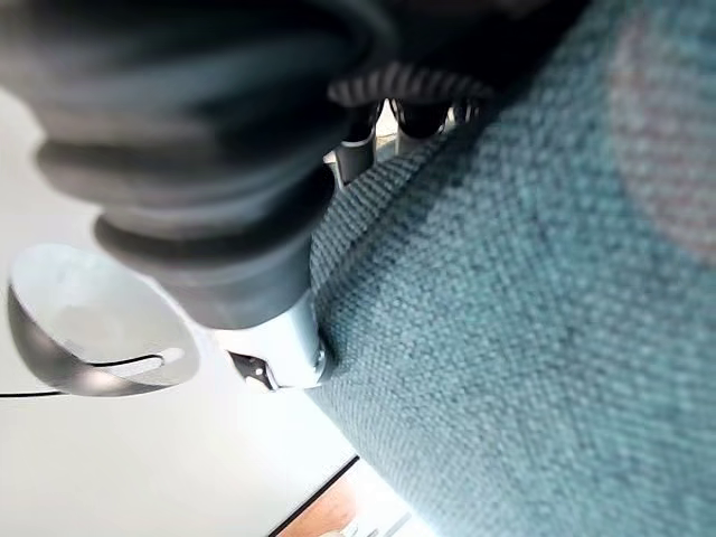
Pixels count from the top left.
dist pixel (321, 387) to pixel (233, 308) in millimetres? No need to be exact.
Around 89 mm.

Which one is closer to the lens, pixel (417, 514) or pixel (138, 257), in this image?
Pixel (138, 257).

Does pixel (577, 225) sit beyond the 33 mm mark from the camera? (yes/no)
Yes.

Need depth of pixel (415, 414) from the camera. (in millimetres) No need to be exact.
Around 133 mm.

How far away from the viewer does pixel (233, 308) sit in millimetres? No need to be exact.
Around 81 mm.

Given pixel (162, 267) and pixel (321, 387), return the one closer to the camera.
Pixel (162, 267).

